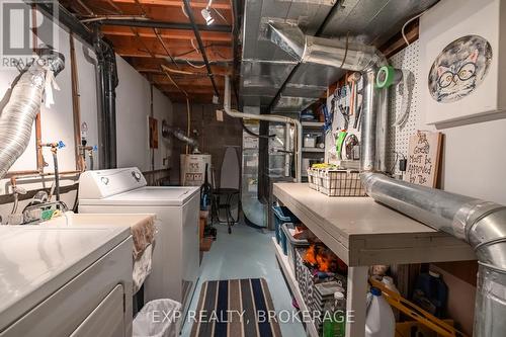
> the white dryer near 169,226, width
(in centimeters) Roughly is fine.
Just about 72 cm.
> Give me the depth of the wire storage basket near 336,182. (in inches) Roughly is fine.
Somewhere near 63 in.
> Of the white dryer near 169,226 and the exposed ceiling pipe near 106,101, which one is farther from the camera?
The exposed ceiling pipe.
